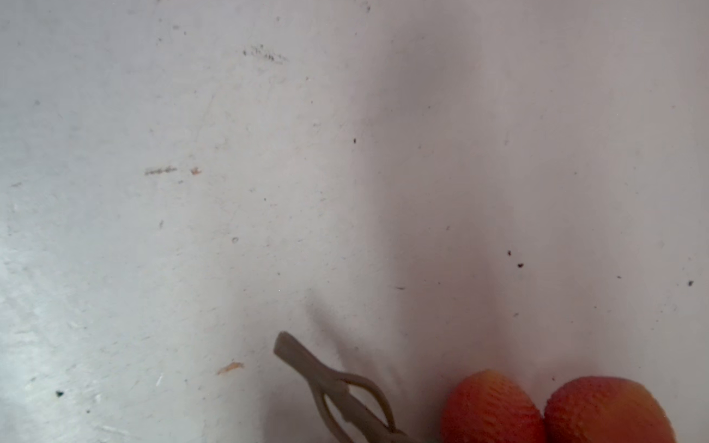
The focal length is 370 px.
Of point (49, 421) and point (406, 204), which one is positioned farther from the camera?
point (406, 204)

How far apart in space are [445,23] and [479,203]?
7.1 cm

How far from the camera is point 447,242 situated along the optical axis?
159 mm

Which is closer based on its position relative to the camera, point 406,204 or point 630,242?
point 406,204

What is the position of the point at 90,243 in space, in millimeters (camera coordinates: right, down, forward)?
(-86, 7, 109)

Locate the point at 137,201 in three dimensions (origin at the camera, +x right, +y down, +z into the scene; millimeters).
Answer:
(-73, -6, 115)

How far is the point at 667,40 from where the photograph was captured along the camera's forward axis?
213 millimetres

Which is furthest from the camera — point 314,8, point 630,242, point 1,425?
point 630,242

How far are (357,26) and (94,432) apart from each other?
0.166 meters

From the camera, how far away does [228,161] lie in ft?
0.418

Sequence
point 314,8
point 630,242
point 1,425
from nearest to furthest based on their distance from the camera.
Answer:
point 1,425 < point 314,8 < point 630,242

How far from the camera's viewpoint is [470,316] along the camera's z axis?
16.1 cm

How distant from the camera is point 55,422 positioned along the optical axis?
0.335 ft

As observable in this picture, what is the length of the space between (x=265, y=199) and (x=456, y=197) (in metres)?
0.081

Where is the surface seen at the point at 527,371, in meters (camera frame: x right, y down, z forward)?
(0.077, 0.064, 0.171)

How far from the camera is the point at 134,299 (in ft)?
0.371

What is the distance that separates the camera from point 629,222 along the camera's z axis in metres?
0.198

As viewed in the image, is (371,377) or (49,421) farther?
(371,377)

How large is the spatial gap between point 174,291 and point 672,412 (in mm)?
253

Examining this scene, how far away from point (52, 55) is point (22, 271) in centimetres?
6.4

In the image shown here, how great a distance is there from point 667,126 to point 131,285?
0.258 metres

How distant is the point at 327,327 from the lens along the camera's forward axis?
0.451ft

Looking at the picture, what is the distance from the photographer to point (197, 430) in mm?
118
